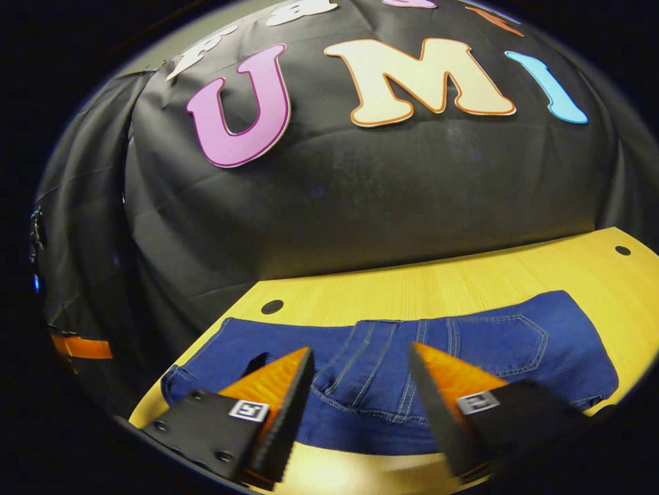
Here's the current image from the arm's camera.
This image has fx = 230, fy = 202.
Query: Range to the jeans seen at x=509, y=344?
1) 0.105 meters
2) 0.171 meters
Result: 2)
Query: How far does the camera sit from the point at x=539, y=248?
1) 0.327 meters
2) 0.514 meters
Result: 1)
Query: The point at x=432, y=243 closer than 0.2 meters to the lens?
1) No
2) Yes
Result: 1)
Query: Report the depth value at the point at x=369, y=174.
1) 0.622 meters
2) 0.247 meters
3) 0.392 meters
Result: 3)
Query: what depth is the point at x=388, y=116 at
1) 0.332 meters
2) 0.153 meters
Result: 1)
Query: Can you tell how far the point at x=245, y=128 is from the camera?
1) 1.109 meters
2) 0.385 meters
3) 0.653 meters
Result: 2)
Query: I'd like the distance from the camera to the point at x=466, y=214.
1) 0.375 meters
2) 1.290 meters
3) 0.202 meters
4) 0.696 meters
Result: 1)
